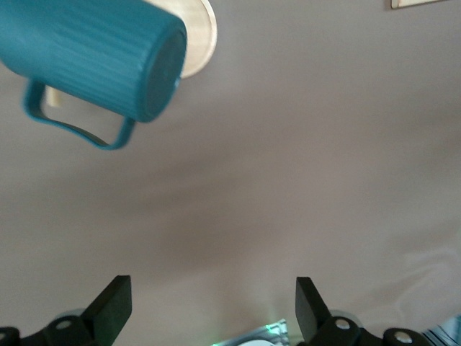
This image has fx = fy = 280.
**Question:** Estimate how far the cup @ <94, 61> sits to the left or right of the gripper tips. Answer in meters. Round it. Number only. Positive means right.
**Answer:** -0.07

**Question:** How far forward must the end effector still travel before its fingertips come level with the cup @ <94, 61> (meters)? Round it. Number only.
**Answer:** 0.01

**Question:** As viewed from the wrist camera, by how much is the cup @ <94, 61> above or below the gripper's line (meters)? Round it. Number only. Use signs: + is down.
**Answer:** -0.13

